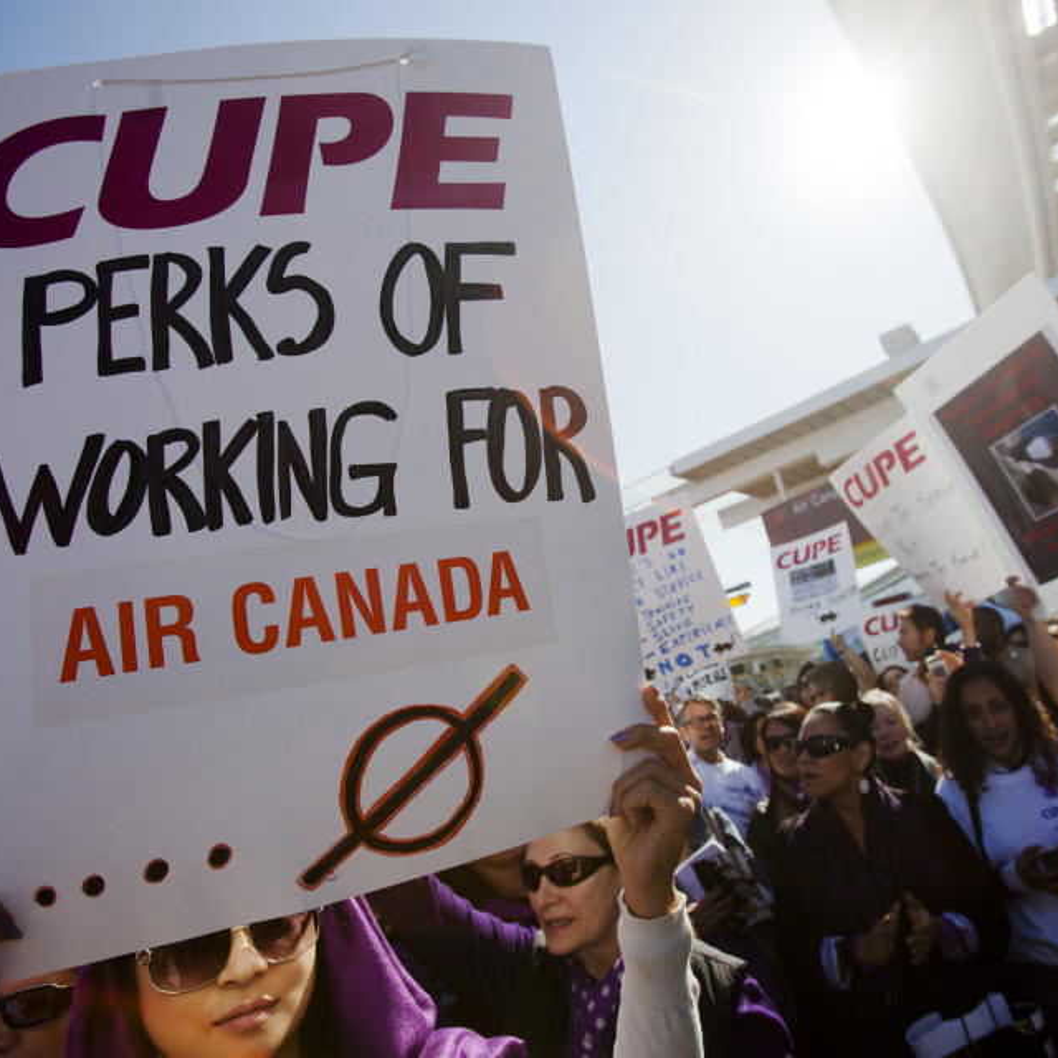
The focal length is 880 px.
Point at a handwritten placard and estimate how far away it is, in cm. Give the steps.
Pixel: (255, 485)
Edges: (209, 928), (301, 48)
Apparent size = √((301 − 209)² + (928 − 48)²) = 885 px
Actual size ≈ 69.1 cm
Distance from the camera = focal length × actual size ÷ apparent size = 880 × 69.1 ÷ 885 = 68.7 cm
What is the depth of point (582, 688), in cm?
69.5
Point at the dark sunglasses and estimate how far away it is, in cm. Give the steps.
Pixel: (217, 949)
Edges: (147, 972), (316, 926)
Apparent size = √((316 − 147)² + (972 − 926)²) = 175 px
Actual size ≈ 15.2 cm
Distance from the camera = focal length × actual size ÷ apparent size = 880 × 15.2 ÷ 175 = 76.4 cm
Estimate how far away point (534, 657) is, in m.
0.693
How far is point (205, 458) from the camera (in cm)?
67.5
